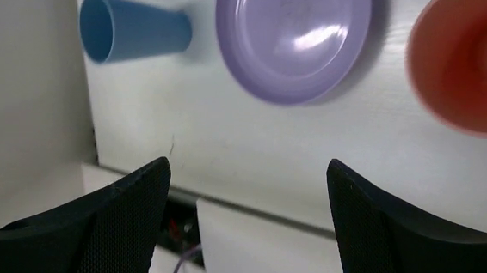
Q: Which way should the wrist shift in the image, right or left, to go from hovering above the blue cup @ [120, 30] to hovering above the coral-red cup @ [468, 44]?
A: right
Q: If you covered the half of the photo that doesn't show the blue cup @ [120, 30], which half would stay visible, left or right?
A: left
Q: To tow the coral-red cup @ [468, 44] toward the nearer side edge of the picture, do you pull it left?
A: no
